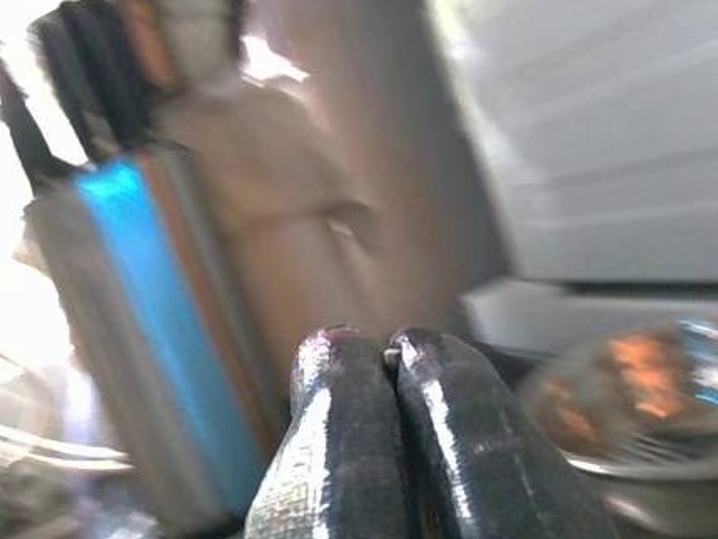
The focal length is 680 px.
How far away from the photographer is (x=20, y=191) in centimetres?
39.6

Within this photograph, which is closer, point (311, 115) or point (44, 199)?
point (44, 199)

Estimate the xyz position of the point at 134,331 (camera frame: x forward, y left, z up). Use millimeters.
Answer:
(391, 135, -37)

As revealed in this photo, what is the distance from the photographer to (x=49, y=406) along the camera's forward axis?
497mm

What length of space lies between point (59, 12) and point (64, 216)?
14.6cm

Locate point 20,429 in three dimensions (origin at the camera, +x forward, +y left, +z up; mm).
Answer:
(557, 295, -139)

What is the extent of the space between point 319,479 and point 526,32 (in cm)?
47.6

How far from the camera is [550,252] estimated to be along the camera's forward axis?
1.773ft

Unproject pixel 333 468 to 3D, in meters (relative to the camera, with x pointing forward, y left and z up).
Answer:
(0.063, 0.003, -0.019)

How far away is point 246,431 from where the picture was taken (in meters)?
0.41

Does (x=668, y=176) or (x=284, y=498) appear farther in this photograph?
(x=668, y=176)

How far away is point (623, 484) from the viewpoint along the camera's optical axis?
0.24 metres

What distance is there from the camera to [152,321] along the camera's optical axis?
15.45 inches

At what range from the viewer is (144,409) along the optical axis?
39.4cm

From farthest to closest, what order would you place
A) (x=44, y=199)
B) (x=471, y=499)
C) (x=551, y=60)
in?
(x=551, y=60), (x=44, y=199), (x=471, y=499)

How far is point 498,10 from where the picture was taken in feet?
1.64

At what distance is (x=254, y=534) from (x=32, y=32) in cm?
46.4

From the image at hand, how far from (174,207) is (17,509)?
0.28m

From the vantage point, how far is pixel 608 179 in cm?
46.3

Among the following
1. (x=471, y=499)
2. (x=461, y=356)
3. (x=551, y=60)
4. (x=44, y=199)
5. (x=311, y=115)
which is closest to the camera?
(x=471, y=499)

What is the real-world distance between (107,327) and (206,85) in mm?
217

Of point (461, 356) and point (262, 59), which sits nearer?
point (461, 356)

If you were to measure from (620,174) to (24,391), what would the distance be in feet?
1.48
